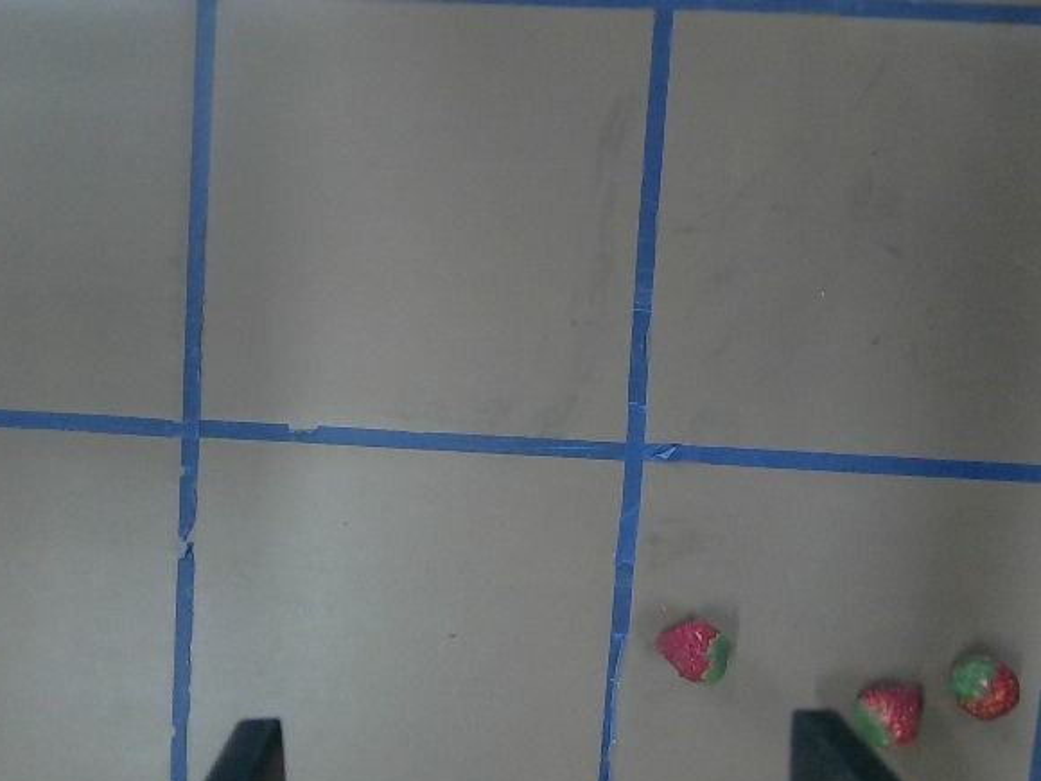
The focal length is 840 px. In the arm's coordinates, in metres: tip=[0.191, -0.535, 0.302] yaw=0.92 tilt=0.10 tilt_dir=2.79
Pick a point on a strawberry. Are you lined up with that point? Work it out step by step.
Strawberry: at (988, 690)
Spot straight below the gripper: (514, 533)
Gap right in the image ~ 0.242 m
Gap up in the image ~ -0.083 m
Image right, in the arm's axes = (cos(yaw), sin(yaw)) = (cos(0.92), sin(0.92)) = (0.606, 0.796)
Image up, in the arm's axes = (-sin(yaw), cos(yaw)) = (-0.796, 0.606)
Move = gap right * image right + gap up * image up = 0.242 * (0.606, 0.796) + (-0.083) * (-0.796, 0.606) = (0.213, 0.142) m
New position = tip + move = (0.191, -0.535) + (0.213, 0.142) = (0.404, -0.393) m
Distance to move = sqrt(0.213**2 + 0.142**2) = 0.256 m
Lined up (within 0.02 m)? 0.256 >= 0.02, so no
